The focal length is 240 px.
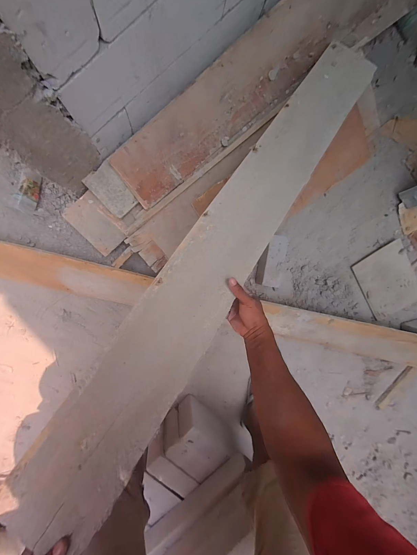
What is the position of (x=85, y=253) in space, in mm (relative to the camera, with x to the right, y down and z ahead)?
(-486, -94, 884)

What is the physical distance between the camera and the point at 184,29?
0.598 metres

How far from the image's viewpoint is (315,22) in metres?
0.803

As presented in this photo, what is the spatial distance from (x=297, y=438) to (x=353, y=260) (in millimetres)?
860

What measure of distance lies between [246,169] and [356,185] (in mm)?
635

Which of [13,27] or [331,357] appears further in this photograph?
[331,357]

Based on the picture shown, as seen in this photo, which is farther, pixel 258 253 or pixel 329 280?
pixel 329 280

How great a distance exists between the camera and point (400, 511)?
1.213m

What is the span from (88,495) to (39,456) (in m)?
0.107

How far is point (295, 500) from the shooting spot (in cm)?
35.8

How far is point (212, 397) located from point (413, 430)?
38.78 inches

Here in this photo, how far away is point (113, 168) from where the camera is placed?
756 mm

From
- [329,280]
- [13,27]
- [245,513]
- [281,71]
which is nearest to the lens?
[13,27]

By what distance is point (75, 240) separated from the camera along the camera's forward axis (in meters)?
0.863

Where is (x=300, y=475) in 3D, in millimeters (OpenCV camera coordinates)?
(134, 299, 370)

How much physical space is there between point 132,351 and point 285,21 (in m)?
1.111

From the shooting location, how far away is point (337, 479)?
13.81 inches

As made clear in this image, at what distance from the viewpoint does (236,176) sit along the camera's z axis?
608 mm

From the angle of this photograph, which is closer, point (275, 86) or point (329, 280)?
point (275, 86)

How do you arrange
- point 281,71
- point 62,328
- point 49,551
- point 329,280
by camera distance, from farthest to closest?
point 329,280 → point 62,328 → point 281,71 → point 49,551

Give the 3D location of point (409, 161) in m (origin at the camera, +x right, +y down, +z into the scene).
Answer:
(0.806, -0.472, 1.015)

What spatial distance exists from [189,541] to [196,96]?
1373mm

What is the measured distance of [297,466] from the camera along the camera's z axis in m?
0.377
